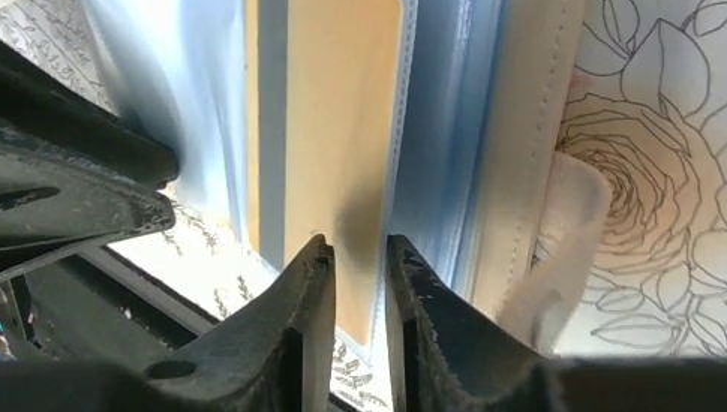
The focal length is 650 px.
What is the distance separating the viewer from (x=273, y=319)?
96 millimetres

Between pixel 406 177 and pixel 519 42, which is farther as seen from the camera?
pixel 406 177

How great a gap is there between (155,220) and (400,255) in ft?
0.32

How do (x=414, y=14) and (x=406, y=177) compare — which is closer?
(x=414, y=14)

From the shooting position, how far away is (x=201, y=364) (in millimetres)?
78

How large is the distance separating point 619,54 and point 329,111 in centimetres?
6.3

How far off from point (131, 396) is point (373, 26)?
0.11m

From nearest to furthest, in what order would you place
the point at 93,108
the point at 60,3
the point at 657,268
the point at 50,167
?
the point at 657,268, the point at 50,167, the point at 93,108, the point at 60,3

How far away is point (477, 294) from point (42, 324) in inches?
12.24

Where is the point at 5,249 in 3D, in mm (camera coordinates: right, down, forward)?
(-107, 13, 193)

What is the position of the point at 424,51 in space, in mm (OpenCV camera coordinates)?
(13, -32, 133)

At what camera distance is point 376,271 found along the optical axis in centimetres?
15.3

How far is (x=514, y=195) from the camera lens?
0.459 feet

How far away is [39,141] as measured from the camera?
0.18m

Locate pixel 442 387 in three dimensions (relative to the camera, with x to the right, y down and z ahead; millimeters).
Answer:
(8, 19, 68)

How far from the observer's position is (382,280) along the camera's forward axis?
0.16 meters

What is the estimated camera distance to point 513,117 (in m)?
0.13

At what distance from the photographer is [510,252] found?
0.15m

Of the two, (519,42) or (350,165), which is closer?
(519,42)

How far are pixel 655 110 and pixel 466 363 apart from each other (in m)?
0.07

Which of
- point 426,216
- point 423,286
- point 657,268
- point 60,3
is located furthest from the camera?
point 60,3

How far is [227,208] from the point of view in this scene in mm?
209

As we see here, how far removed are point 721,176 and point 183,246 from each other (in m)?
0.19
